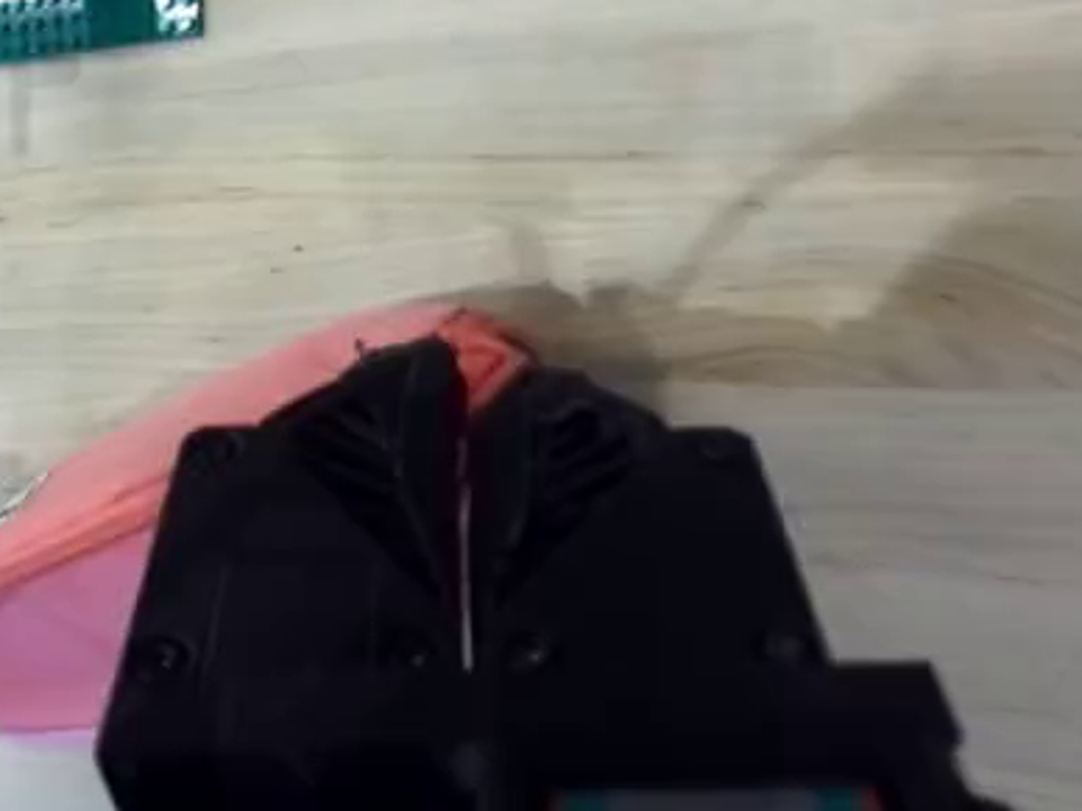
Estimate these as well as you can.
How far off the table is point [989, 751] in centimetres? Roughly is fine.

0 centimeters

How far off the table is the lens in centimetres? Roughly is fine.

28 centimeters

